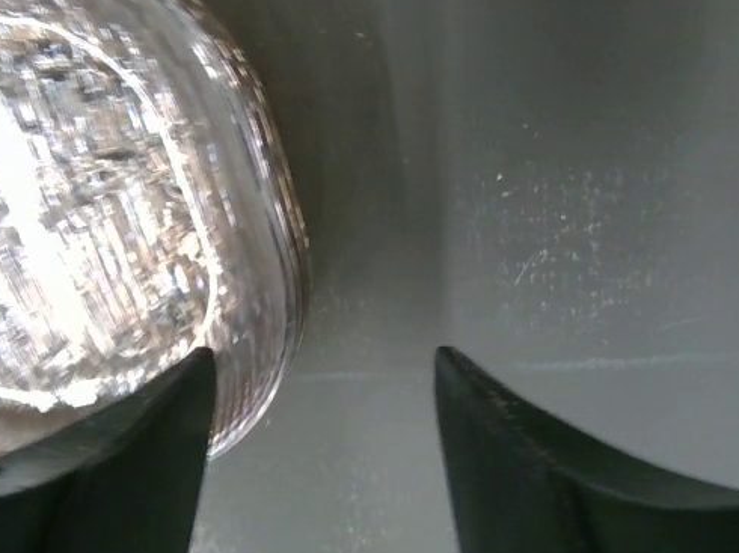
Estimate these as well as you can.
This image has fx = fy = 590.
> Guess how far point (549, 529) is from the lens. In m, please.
0.073 m
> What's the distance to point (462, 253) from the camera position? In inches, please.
6.9 in
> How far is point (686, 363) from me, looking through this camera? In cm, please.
18.4 cm
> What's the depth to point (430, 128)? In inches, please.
6.4 in
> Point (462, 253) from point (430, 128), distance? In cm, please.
3.8 cm
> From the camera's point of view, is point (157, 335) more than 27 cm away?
No
